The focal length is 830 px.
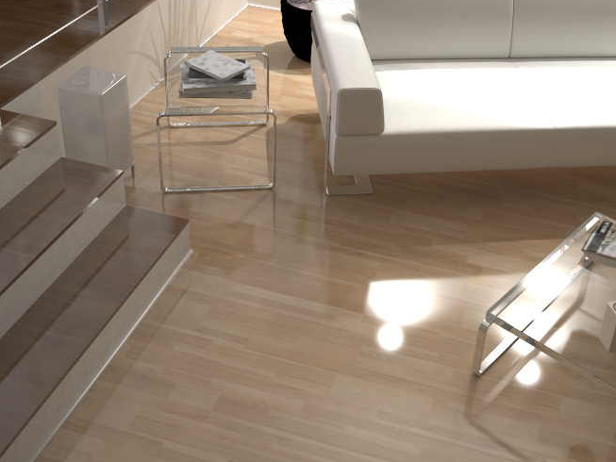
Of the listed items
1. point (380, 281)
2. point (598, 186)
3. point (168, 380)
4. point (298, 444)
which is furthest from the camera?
point (598, 186)

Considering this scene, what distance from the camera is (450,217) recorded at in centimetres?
336

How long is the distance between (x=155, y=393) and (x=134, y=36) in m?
1.89

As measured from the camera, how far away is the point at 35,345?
8.44ft

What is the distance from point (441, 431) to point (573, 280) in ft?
2.12

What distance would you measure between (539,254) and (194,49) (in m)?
1.71

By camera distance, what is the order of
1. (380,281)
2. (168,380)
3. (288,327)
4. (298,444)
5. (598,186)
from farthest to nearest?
(598,186)
(380,281)
(288,327)
(168,380)
(298,444)

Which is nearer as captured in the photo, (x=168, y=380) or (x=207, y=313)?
(x=168, y=380)

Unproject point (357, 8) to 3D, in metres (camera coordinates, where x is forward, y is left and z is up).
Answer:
(3.49, -0.21, 0.96)

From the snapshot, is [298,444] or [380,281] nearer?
[298,444]

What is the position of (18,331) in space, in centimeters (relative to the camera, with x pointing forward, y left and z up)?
(262, 86, -29)

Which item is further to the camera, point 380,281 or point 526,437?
point 380,281

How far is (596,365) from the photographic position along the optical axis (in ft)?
7.86

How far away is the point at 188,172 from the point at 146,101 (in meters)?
0.67

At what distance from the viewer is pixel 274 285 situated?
3019 millimetres

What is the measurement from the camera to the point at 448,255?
10.4 feet

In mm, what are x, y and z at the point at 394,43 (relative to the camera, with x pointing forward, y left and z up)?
(3563, -381, 822)

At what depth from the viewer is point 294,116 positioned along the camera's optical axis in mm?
3969

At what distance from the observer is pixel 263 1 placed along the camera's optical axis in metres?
5.01

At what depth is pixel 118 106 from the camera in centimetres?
325

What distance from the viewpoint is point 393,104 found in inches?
129

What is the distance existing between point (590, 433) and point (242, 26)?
3137 millimetres

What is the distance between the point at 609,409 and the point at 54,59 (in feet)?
8.05
